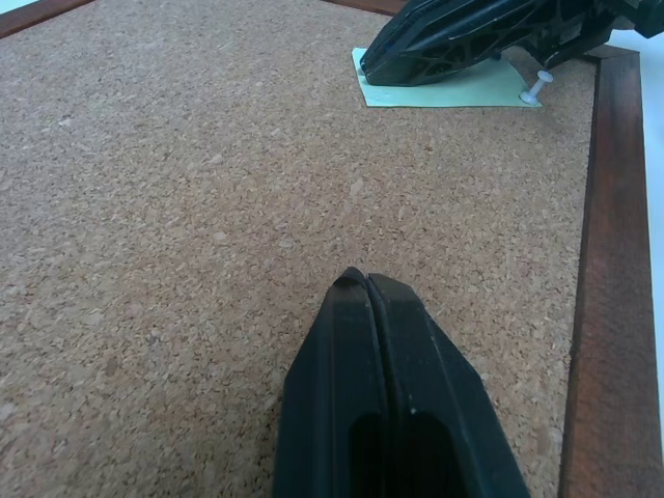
Which is the far one, the small pale pin at column 531, row 93 or the surface at column 141, row 278?
Answer:
The small pale pin at column 531, row 93
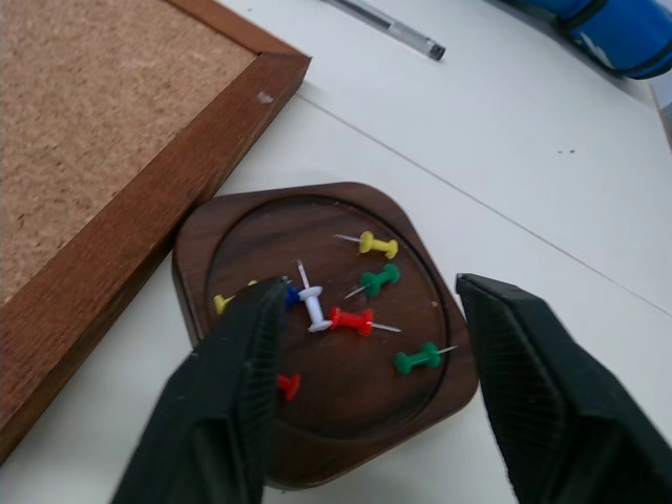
Which is the far one, the dark reddish-brown tray at column 226, row 225 or the surface at column 260, row 161?
Answer:
The surface at column 260, row 161
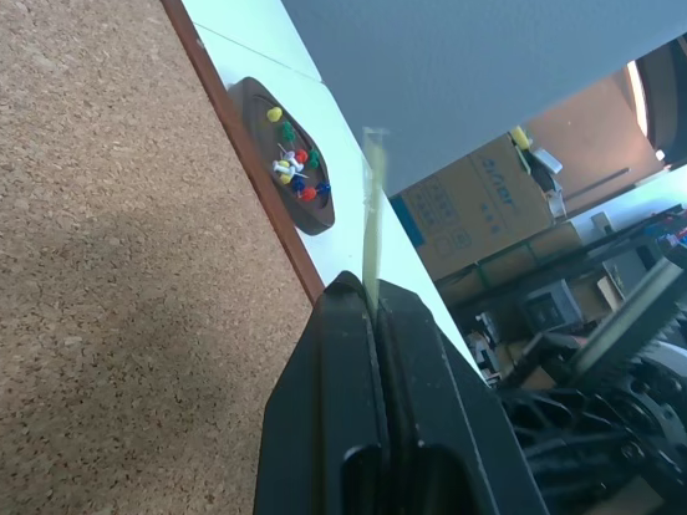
Which is the far one, the surface at column 644, row 489 or the surface at column 387, row 334?
Answer:
The surface at column 644, row 489
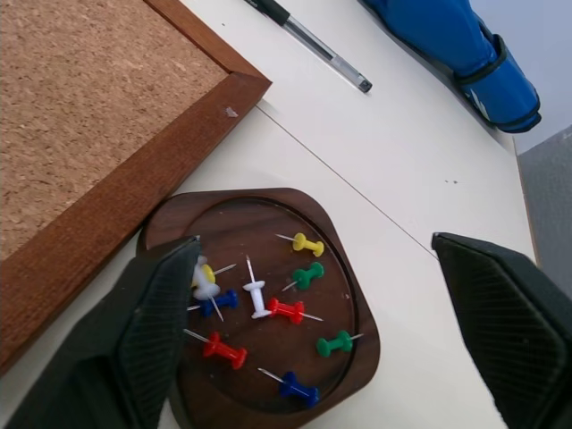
Which is the far one, the surface at column 273, row 159 or the surface at column 523, row 118?
Answer:
The surface at column 523, row 118
